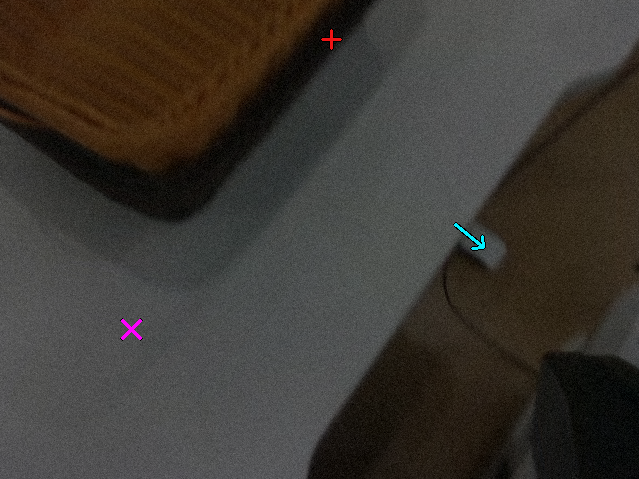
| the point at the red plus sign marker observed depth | 0.357 meters. |
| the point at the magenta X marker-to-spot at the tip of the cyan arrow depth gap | 1.022 meters. |
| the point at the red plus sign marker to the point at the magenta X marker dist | 0.201 meters. |
